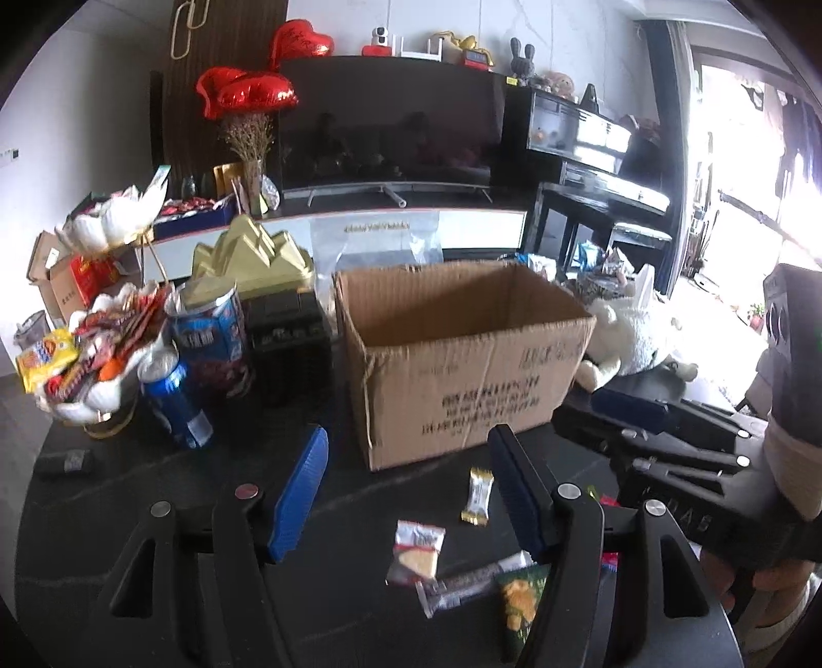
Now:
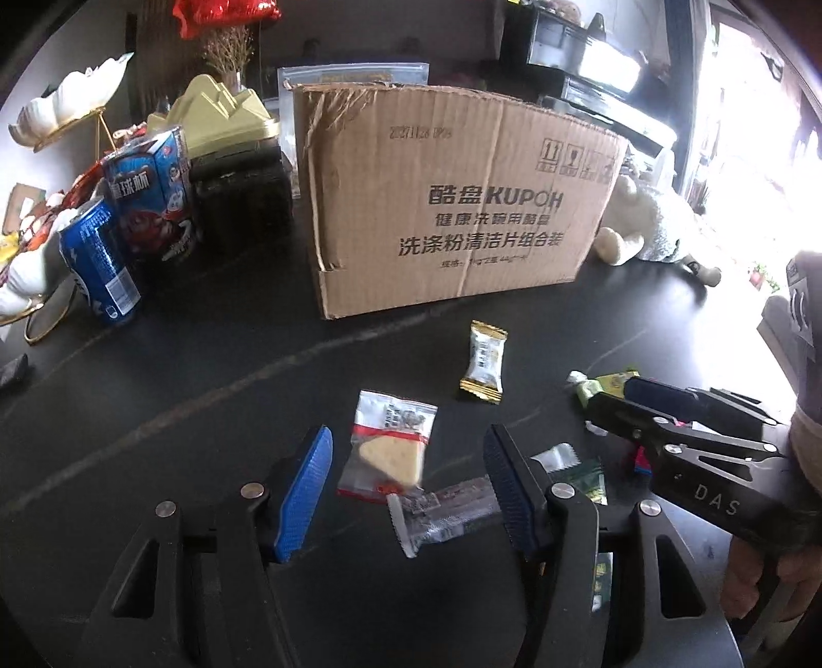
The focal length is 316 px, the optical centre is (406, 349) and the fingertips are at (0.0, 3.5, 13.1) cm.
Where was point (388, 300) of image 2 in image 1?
[413, 457]
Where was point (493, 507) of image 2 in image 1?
[478, 589]
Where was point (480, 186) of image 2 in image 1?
[477, 389]
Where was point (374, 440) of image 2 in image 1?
[407, 552]
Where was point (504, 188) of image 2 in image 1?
[494, 386]
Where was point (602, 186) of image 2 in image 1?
[574, 358]
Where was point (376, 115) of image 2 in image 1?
[409, 366]
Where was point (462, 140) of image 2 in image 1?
[465, 369]
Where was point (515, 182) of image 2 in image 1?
[502, 380]
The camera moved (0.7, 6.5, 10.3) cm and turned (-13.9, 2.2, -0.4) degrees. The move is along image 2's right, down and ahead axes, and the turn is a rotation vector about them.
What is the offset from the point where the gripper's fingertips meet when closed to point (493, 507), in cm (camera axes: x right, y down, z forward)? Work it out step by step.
Same point in image 1: (478, 589)
Lens distortion: too large to triangulate
Depth by eye: about 13.4 cm
Right of the camera: about 4.2 cm
Down from the camera: about 7.6 cm
Offset = (right, down, depth) - fingertips = (4.2, 7.6, 13.4) - (0.0, 3.5, 13.1) = (4.2, 4.1, 0.3) cm
Between the fingers? no
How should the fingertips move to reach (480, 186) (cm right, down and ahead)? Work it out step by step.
Same point in image 1: (477, 389)
Lens distortion: too large to triangulate
Depth by eye: about 16.2 cm
Right of the camera: about 4.3 cm
Down from the camera: about -9.4 cm
Offset = (right, down, depth) - fingertips = (4.3, -9.4, 16.2) - (0.0, 3.5, 13.1) = (4.3, -12.9, 3.1) cm
Between the fingers? no
